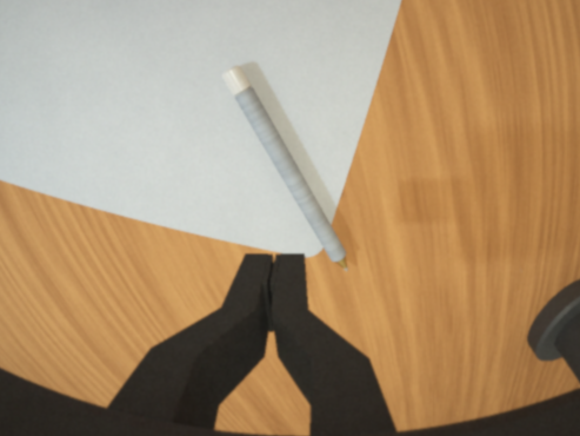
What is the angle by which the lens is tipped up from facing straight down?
27°.
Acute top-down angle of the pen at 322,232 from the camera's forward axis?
30°.
